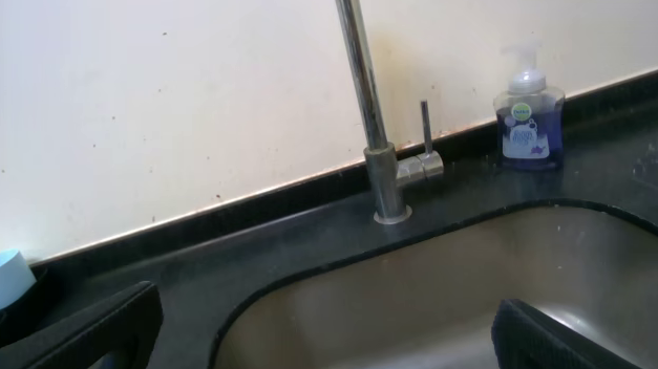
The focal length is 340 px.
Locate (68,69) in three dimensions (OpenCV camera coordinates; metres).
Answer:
(-0.324, -0.143, 0.424)

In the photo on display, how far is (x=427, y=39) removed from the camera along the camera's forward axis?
485 mm

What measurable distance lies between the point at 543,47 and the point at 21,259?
79.2cm

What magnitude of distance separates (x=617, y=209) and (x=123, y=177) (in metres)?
0.598

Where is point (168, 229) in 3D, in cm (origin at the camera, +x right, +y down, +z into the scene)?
(-23.3, 6.5, 49.5)

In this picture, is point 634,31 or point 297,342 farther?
point 634,31

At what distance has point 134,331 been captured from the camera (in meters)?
0.084

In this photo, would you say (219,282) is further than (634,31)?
No

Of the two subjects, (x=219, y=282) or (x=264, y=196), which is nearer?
(x=219, y=282)

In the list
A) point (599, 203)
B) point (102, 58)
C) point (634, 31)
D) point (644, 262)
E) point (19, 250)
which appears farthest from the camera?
point (634, 31)

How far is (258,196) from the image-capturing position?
0.501 m

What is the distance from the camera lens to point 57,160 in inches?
17.88

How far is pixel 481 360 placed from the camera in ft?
1.372

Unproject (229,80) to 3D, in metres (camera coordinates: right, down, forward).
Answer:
(-0.133, -0.139, 0.458)

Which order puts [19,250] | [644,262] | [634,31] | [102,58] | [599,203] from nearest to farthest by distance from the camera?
1. [644,262]
2. [599,203]
3. [102,58]
4. [19,250]
5. [634,31]

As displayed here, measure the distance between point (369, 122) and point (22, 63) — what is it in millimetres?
426

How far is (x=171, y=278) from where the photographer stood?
44.7 cm

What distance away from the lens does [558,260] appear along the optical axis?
1.334 ft

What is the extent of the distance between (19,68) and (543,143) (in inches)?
26.24

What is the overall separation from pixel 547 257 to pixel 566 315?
74mm

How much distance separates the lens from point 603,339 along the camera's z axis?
0.371 m

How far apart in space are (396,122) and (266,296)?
30.8 cm

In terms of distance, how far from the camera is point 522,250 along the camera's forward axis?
421mm
